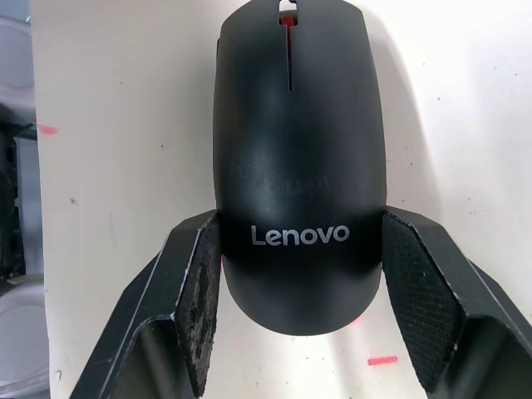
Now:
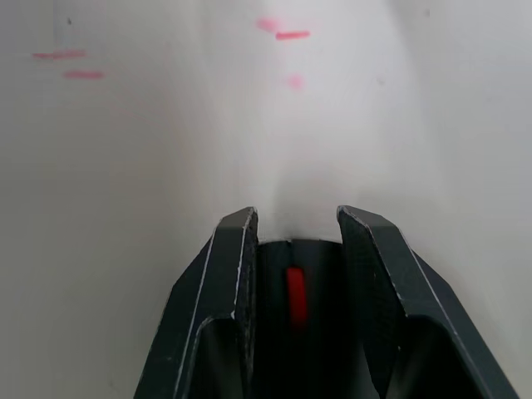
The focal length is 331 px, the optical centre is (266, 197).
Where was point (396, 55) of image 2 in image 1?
out of view
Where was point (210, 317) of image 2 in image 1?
on the gripper
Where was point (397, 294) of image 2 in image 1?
on the gripper
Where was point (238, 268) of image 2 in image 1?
on the gripper
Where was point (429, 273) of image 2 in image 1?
on the gripper
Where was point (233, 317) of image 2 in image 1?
on the gripper
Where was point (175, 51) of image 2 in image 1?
out of view
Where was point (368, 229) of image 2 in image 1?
on the gripper
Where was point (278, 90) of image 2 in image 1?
out of view
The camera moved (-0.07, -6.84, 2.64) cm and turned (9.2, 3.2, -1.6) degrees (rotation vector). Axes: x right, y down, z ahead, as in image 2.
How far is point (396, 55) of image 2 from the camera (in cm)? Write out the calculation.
In image 1: out of view, so can't triangulate
Estimated depth ≈ 14.2 cm
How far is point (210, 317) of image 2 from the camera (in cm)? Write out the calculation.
In image 1: it moves with the camera, so can't triangulate
Estimated depth ≈ 5.8 cm
